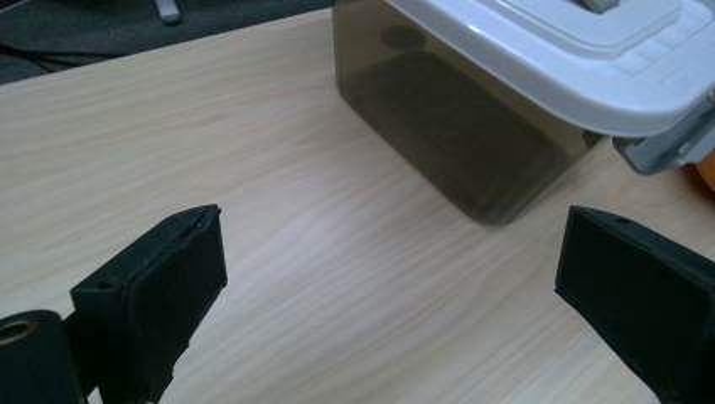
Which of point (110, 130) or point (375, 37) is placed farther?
point (110, 130)

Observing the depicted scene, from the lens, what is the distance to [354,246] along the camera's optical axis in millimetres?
246

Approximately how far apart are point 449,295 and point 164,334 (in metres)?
0.195

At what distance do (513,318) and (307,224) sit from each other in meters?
0.146

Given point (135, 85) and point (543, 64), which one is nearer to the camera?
point (543, 64)

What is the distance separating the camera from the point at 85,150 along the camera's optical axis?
271mm

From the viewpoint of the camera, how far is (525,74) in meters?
0.155

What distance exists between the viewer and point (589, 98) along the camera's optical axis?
0.472 ft

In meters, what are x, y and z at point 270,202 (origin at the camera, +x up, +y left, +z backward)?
(-0.001, 0.060, -0.260)

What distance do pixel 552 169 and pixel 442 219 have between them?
8.4 centimetres

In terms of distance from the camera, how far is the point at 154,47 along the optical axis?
4.411ft

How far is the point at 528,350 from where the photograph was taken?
217 millimetres

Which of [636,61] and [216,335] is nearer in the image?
[636,61]

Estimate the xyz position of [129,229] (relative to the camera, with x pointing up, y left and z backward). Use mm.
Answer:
(-19, 149, -239)

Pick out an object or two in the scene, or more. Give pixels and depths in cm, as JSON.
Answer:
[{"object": "translucent brown plastic box", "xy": [454, 127], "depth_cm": 23.1}]

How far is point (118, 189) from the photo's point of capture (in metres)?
0.255

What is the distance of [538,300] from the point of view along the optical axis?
23.6 centimetres

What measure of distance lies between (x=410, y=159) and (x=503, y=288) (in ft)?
0.382
